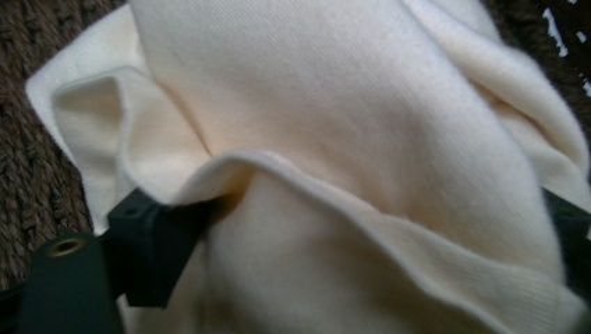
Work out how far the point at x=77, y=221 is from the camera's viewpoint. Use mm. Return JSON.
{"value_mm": 106}
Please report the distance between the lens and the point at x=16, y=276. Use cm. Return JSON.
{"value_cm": 9.0}
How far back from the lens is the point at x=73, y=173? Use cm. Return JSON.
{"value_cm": 10.2}
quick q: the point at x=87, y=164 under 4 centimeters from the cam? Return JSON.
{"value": false}
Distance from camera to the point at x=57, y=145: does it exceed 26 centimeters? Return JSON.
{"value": false}
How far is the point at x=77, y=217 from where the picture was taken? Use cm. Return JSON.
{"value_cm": 10.5}
